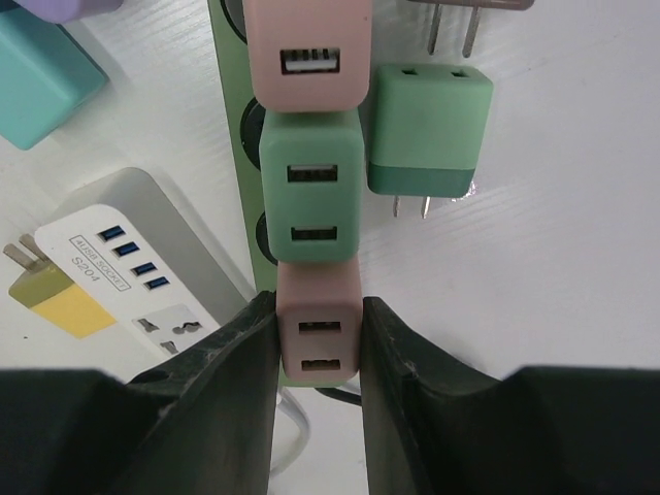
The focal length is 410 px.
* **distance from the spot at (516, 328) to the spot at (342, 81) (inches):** 8
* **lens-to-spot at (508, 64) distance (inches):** 6
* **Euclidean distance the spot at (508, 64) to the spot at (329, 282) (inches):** 4
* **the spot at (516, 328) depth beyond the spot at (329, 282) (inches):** 5
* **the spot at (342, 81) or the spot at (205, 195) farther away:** spot at (205, 195)
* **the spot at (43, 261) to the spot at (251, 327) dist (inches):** 7
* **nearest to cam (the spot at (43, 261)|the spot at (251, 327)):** spot at (251, 327)
